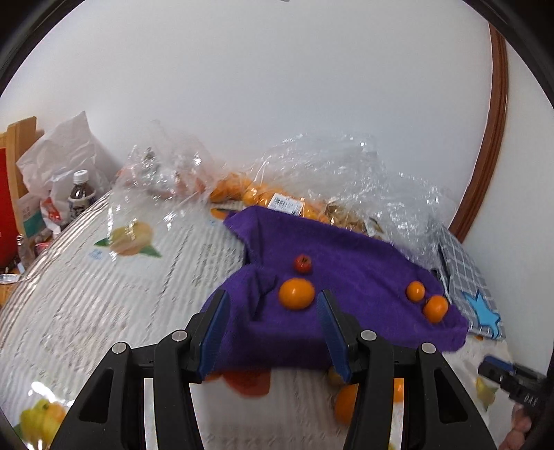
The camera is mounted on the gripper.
how far is it the surface at column 270, row 288 to the surface at column 355, row 216
(in millimetres) -> 254 mm
So how far away from us is the surface at column 248, row 241 in this picture? (in millimetres) -> 228 mm
How far back from the lens is the surface at column 303, row 366? (in millimetres) -> 154 mm
